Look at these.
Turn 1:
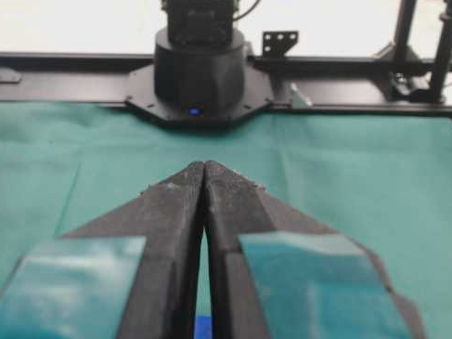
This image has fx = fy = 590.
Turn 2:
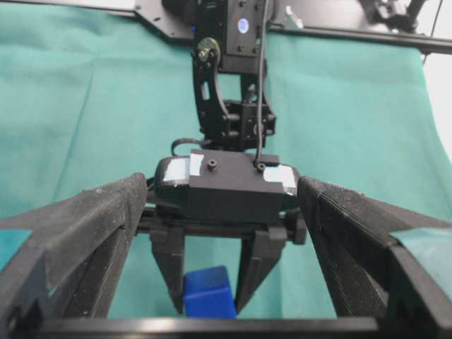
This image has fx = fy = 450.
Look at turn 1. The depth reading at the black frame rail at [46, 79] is 0.874 m.
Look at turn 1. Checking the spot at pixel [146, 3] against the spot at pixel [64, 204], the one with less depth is the spot at pixel [64, 204].
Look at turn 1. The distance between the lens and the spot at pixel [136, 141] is 0.723 m.
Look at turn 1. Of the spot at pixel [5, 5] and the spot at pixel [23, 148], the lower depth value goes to the spot at pixel [23, 148].
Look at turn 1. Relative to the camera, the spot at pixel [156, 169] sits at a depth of 0.672 m.
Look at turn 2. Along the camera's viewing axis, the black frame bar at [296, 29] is 0.668 m out.
